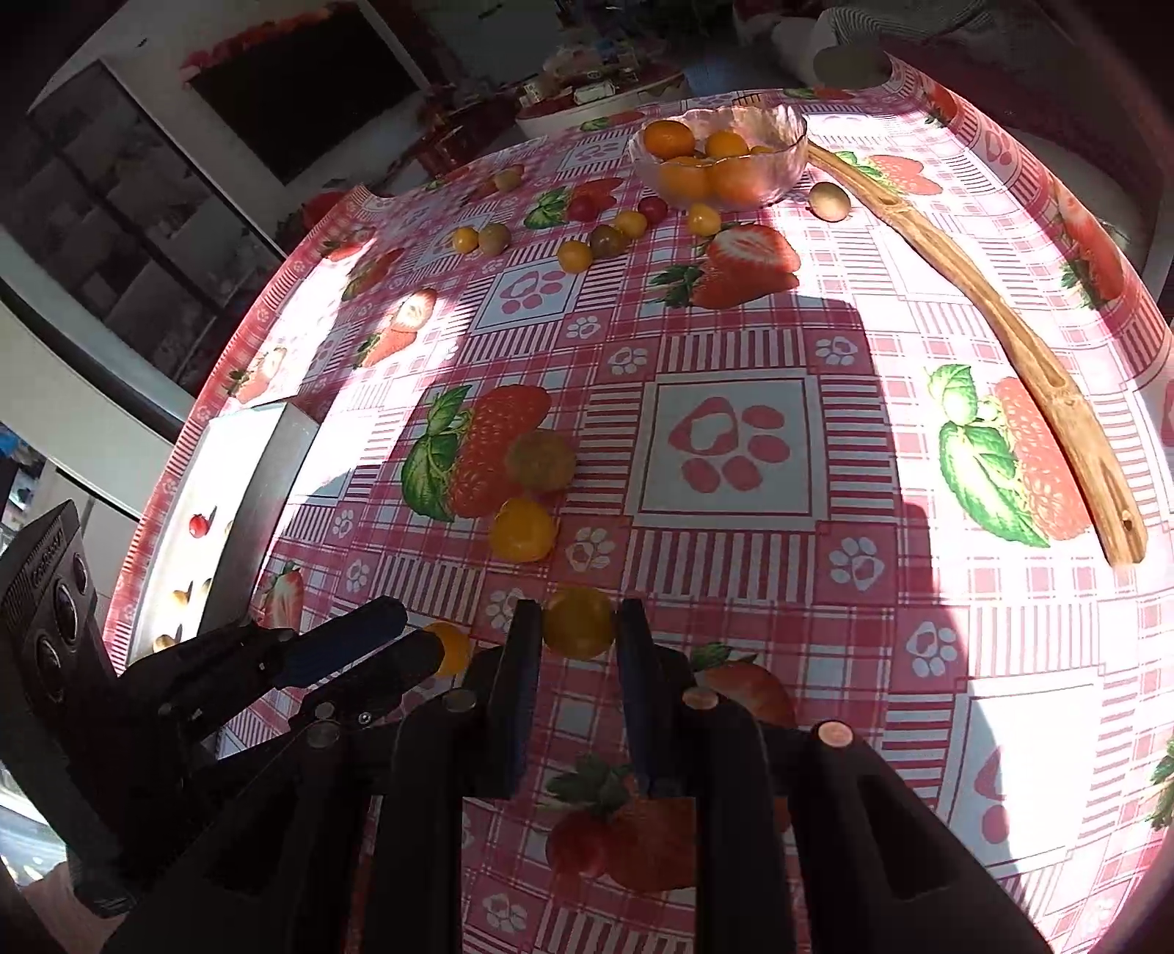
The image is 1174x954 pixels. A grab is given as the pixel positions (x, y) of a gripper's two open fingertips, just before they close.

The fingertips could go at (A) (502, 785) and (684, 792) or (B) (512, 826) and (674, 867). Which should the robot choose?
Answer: B

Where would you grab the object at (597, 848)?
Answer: [[553, 789], [632, 889]]

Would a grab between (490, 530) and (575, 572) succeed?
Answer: Yes

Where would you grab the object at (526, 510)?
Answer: [[474, 550], [599, 520]]

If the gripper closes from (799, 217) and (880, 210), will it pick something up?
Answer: No

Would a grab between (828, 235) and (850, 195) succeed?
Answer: Yes

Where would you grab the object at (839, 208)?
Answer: [[819, 229], [853, 200]]

